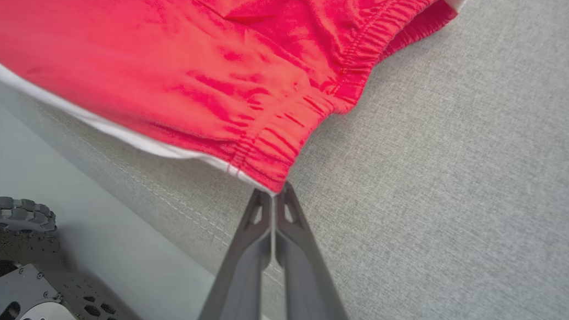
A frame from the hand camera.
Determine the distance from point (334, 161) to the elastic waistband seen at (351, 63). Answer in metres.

About 0.056 m

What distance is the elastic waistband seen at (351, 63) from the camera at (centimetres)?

About 14.9 cm

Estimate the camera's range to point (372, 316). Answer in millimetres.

About 150 mm

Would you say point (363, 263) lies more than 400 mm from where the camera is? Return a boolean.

False

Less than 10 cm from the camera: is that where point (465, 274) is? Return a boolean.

False

